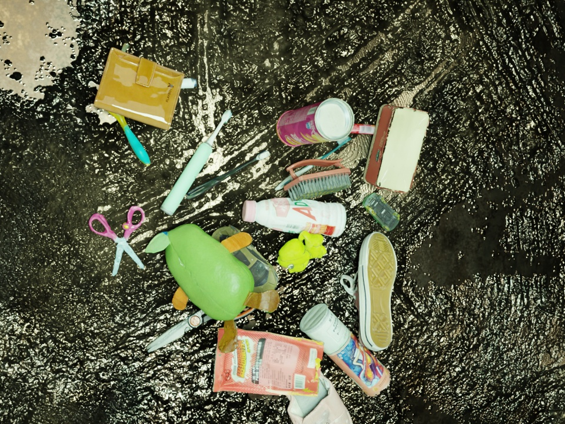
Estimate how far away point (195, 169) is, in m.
0.983
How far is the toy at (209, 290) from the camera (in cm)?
96.2
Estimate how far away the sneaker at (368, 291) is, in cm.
110.0
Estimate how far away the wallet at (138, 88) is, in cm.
93.6
